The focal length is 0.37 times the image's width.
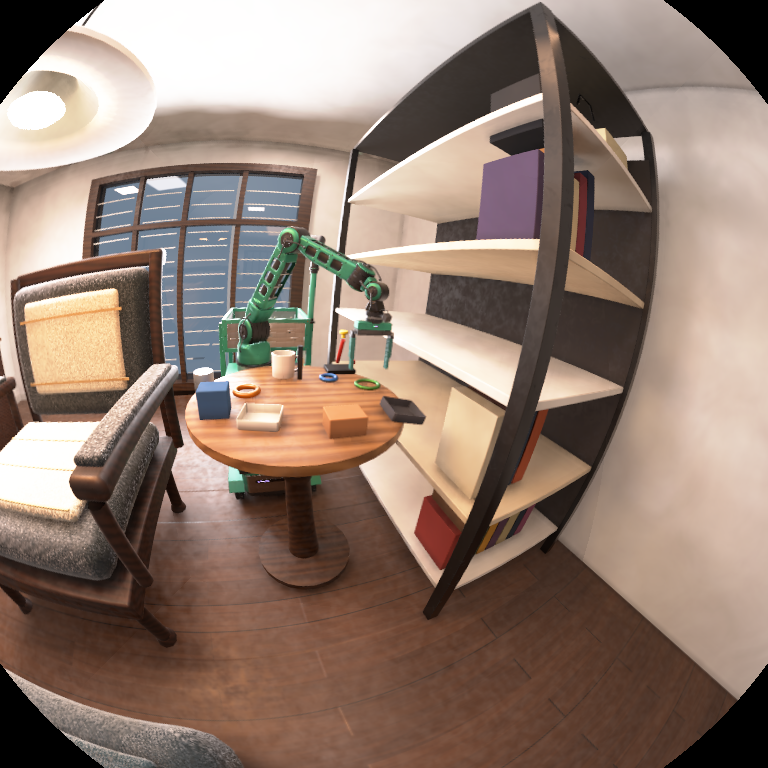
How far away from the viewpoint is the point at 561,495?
1.194m

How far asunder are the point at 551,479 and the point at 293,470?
0.966 meters

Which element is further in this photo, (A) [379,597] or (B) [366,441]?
(A) [379,597]

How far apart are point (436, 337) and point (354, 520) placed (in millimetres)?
1058

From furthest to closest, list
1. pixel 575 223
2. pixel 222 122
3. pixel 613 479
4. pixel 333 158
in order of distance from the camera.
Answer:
pixel 333 158 > pixel 222 122 > pixel 613 479 > pixel 575 223

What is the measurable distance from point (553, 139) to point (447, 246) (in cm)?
47.0

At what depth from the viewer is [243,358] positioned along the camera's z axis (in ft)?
3.872

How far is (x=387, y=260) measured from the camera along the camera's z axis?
1.501 meters

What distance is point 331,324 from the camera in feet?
6.544

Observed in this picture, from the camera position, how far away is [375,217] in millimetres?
2755

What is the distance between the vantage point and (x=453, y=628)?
0.865 meters

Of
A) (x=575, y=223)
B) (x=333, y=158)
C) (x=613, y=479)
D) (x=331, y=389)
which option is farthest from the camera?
(x=333, y=158)

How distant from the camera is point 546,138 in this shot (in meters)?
0.387

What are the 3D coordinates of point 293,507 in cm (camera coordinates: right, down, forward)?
(-35.1, 47.9, 100.3)

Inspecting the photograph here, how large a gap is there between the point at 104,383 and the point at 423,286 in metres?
2.607

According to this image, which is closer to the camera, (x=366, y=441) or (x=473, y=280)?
(x=366, y=441)

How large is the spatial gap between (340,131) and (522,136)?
2.222 m

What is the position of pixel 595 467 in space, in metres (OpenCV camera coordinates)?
(0.979, 0.387, 1.034)

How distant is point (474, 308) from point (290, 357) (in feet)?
4.179

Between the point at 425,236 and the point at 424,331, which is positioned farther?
the point at 425,236

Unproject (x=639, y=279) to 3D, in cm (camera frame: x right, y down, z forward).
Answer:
(105.1, -43.0, 78.8)

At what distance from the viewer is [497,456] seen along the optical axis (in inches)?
25.00

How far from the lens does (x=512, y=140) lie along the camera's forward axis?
581 mm
